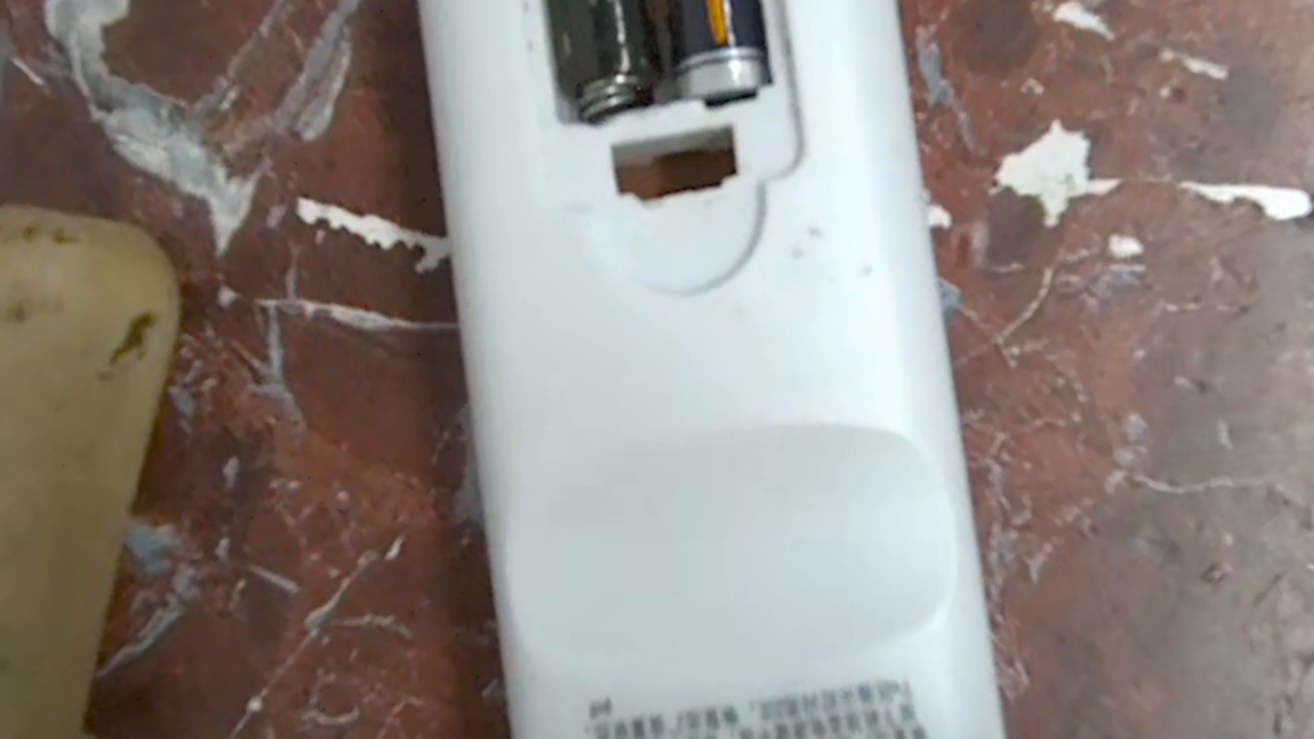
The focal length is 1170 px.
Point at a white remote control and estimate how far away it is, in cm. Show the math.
Location: (708, 437)
Opposite edges: (471, 424), (950, 361)
Size in pixels = √((950 − 471)² + (424 − 361)²) = 483 px
Physical size ≈ 4.8 cm
Depth = focal length × physical size / size in pixels = 1170 × 4.8 / 483 = 11.6 cm
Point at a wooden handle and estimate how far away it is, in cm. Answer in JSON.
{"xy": [21, 637], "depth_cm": 11.6}
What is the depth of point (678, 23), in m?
0.115
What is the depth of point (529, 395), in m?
0.115
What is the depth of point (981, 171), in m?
0.132
